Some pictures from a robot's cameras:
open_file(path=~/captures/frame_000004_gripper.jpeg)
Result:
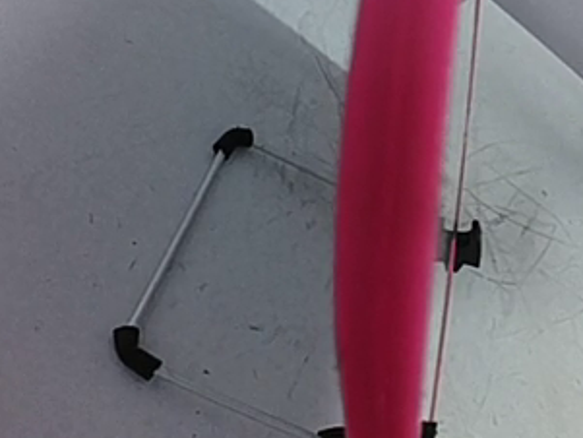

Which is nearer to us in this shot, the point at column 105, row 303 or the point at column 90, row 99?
the point at column 105, row 303
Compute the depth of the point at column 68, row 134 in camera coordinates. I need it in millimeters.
326 millimeters
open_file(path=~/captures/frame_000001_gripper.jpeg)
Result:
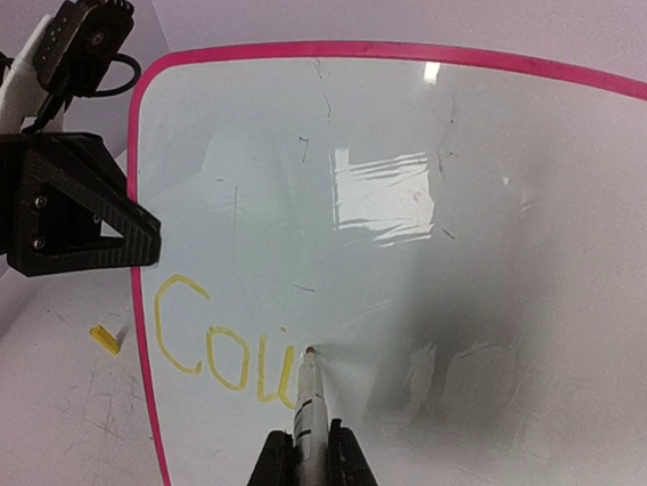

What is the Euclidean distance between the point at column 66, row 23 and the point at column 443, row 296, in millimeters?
191 millimeters
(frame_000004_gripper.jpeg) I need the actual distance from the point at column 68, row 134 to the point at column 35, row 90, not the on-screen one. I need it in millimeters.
32 millimeters
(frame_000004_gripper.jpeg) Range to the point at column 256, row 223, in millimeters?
355 millimeters
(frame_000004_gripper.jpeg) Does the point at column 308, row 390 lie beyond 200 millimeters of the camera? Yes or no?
yes
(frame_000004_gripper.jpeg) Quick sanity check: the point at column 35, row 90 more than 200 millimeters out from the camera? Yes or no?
yes
